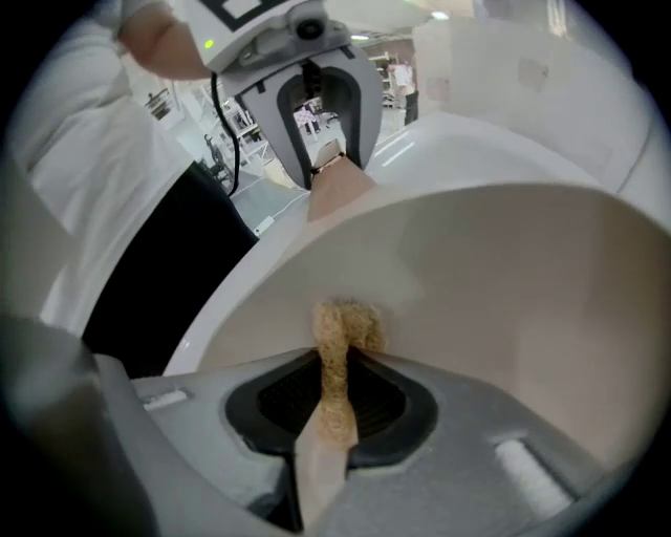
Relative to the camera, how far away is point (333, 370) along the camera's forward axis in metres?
0.098

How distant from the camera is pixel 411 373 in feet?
0.203

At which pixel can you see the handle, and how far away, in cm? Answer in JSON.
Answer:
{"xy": [339, 191], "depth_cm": 10.6}

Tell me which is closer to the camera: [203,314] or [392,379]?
[392,379]

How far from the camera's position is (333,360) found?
101mm

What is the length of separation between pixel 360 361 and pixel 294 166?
5.82 inches

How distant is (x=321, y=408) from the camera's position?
89 millimetres

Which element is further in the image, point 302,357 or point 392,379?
point 302,357

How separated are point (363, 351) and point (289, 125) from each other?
16.9 centimetres

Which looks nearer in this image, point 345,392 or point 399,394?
point 399,394

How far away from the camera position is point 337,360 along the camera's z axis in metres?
0.101

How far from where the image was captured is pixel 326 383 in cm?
9.5

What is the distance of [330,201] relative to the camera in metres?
0.106

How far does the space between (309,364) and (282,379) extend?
28 mm

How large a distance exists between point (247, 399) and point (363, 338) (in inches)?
3.46

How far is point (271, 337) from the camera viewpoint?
106 mm

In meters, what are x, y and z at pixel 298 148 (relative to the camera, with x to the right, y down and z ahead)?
(-0.029, -0.089, 0.101)

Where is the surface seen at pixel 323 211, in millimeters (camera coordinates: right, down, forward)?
(-9, -39, 108)
